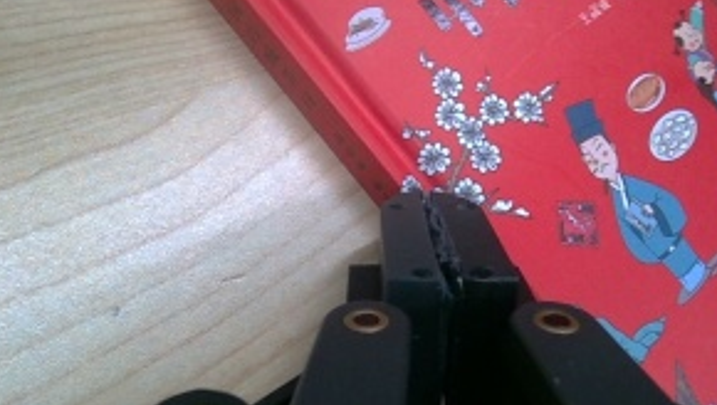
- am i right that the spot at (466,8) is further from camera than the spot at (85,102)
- yes
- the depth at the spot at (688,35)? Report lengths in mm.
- 149 mm.
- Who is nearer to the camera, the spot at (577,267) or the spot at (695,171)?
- The closer one is the spot at (577,267).
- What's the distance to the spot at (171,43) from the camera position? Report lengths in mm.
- The depth is 111 mm.
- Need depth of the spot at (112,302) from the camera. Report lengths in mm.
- The camera is 90 mm from the spot at (112,302).
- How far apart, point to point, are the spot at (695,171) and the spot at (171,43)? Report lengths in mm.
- Just about 128 mm.
